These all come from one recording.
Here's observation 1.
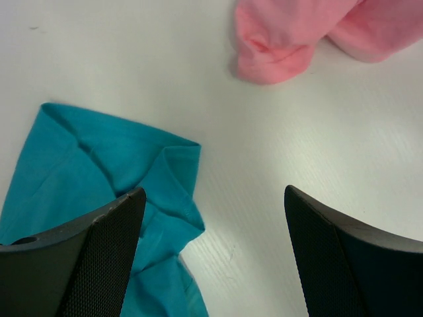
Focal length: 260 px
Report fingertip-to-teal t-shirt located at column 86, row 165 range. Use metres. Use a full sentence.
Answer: The distance separating the teal t-shirt located at column 86, row 165 from the fingertips is 0.186 m.
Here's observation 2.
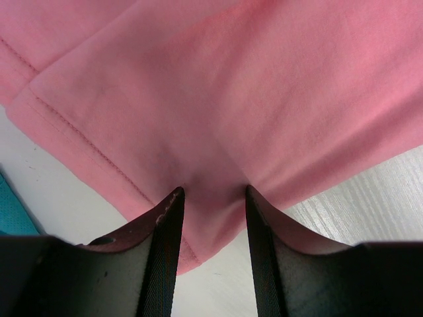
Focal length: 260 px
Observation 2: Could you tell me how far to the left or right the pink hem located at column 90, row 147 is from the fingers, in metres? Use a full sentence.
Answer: The lateral shift required before the jaws line up with the pink hem located at column 90, row 147 is 0.066 m left.
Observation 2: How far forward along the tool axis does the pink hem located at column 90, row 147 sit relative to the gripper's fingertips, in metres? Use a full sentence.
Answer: Along the gripper's pointing direction, the pink hem located at column 90, row 147 lies ahead of the fingertips by 0.014 m.
